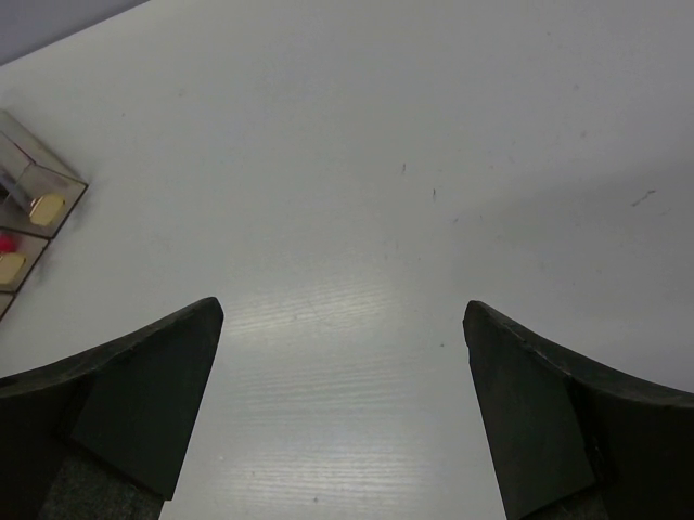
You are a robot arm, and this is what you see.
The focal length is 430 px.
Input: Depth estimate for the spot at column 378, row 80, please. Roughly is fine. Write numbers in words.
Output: Fifteen inches
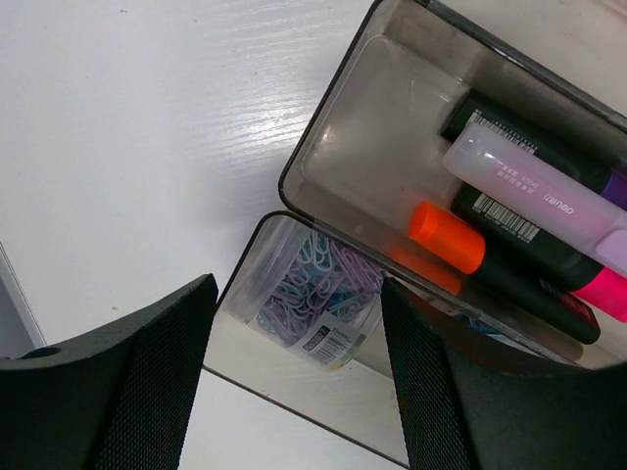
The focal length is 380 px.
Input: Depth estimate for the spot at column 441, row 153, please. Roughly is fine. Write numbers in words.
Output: Seven inches
